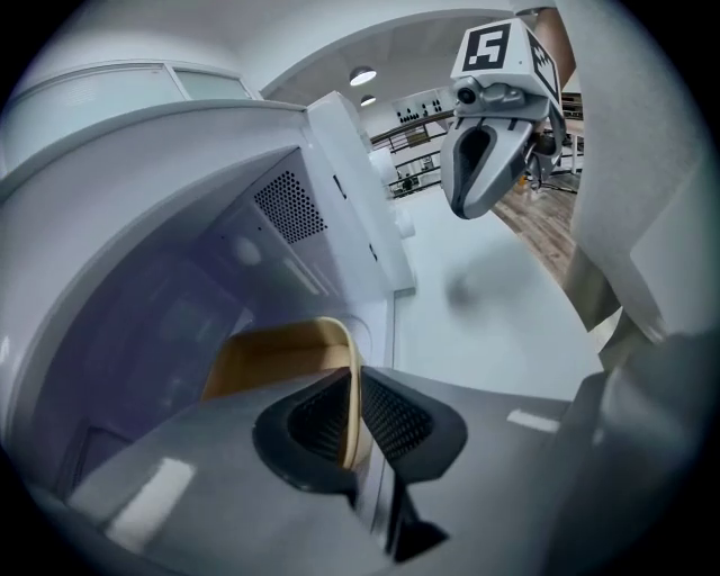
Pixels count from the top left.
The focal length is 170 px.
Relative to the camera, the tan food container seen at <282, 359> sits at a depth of 156 millimetres.
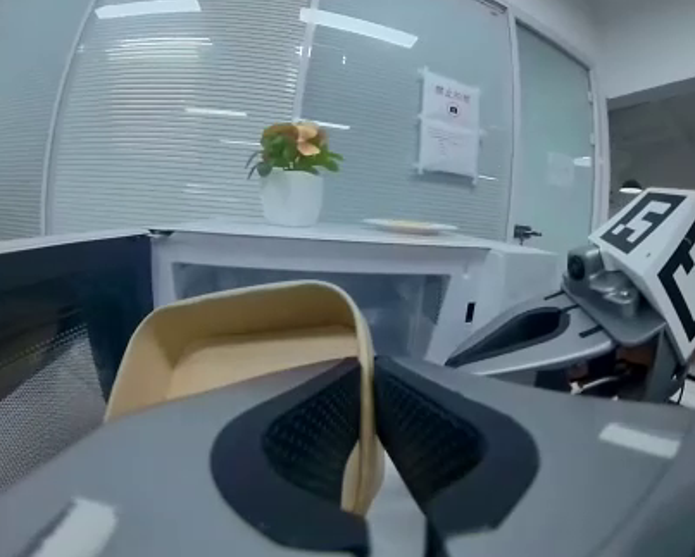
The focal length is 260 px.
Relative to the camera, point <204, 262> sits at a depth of 223 millimetres.
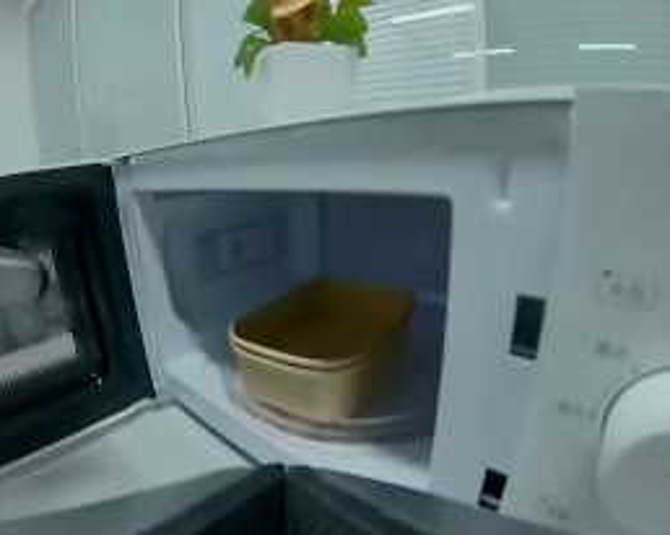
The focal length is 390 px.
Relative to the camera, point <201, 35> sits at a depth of 1258 millimetres.
